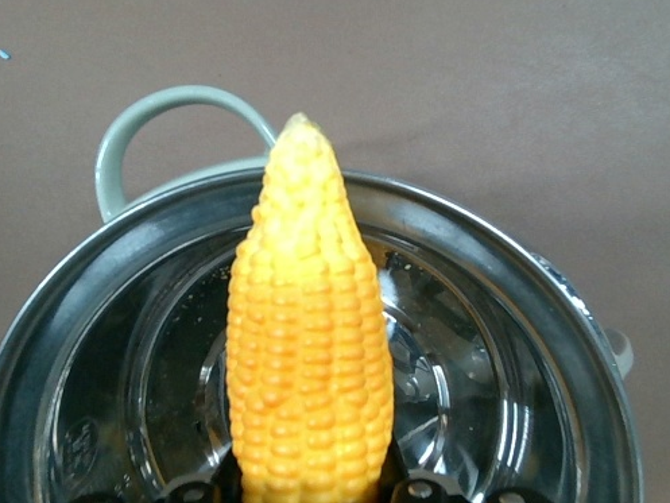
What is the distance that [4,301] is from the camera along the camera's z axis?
0.310m

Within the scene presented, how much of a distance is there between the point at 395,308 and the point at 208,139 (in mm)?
140

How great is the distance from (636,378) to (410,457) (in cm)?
14.3

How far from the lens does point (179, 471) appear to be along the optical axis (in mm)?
244

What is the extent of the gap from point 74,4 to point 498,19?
0.235m

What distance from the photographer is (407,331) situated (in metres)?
0.265

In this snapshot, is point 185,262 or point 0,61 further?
point 0,61

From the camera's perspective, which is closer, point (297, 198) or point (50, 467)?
point (297, 198)

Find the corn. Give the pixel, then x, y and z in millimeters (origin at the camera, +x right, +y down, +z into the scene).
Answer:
[308, 375], at (-6, 30, 127)

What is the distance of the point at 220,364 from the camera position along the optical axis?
257mm

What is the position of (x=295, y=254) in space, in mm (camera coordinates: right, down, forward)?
(-10, 1, 131)

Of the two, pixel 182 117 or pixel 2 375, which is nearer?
pixel 2 375

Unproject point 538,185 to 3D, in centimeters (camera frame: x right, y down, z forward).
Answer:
(11.5, -3.7, 29.0)

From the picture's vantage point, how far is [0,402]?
0.585 feet

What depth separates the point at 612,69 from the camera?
28.2 centimetres

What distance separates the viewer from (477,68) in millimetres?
286

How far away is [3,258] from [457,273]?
0.870 feet

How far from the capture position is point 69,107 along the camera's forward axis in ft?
0.980
